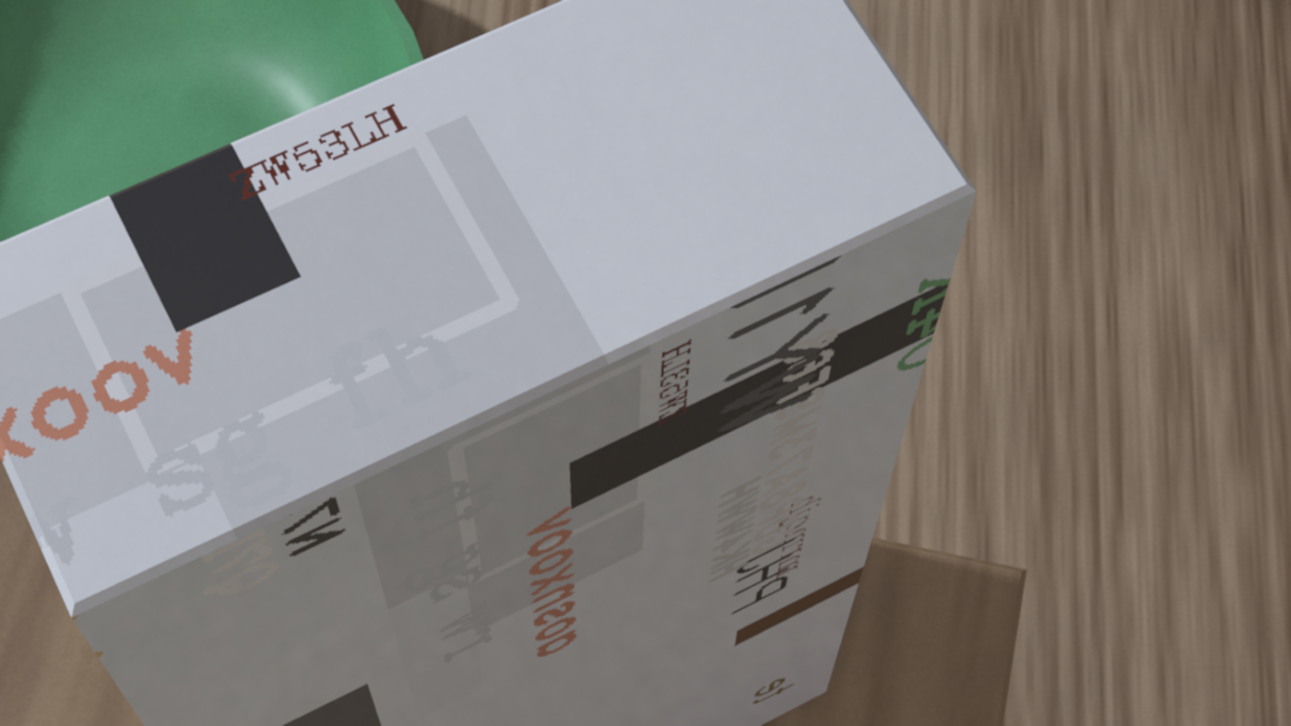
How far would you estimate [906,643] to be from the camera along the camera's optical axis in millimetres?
381

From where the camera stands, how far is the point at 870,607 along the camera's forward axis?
38.4cm

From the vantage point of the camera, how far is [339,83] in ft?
1.683

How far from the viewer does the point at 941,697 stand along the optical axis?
37.7cm

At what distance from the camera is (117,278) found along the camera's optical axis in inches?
8.49

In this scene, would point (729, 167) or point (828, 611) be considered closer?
point (729, 167)

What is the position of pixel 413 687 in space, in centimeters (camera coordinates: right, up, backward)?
(-2.8, -3.9, -26.7)

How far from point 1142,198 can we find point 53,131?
253 mm

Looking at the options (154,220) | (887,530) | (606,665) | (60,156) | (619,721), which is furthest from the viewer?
(60,156)

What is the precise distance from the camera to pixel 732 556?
28.5cm

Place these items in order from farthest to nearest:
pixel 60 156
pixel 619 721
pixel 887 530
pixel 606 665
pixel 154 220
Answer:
pixel 60 156, pixel 887 530, pixel 619 721, pixel 606 665, pixel 154 220

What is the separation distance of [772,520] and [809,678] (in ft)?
0.289

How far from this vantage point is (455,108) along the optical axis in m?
0.224

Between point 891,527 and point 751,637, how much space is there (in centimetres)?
16.3

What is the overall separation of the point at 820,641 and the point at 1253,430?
0.184 m

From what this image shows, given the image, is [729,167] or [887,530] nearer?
[729,167]

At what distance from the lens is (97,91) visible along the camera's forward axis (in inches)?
20.50

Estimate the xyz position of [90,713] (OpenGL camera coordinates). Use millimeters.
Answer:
(-93, -59, -374)

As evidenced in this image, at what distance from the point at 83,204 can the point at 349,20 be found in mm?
74

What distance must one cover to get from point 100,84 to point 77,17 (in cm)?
1.6

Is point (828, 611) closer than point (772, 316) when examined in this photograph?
No

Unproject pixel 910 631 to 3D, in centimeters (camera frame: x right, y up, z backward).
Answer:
(4.5, -4.6, -38.2)

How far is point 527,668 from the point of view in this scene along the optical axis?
0.283 meters
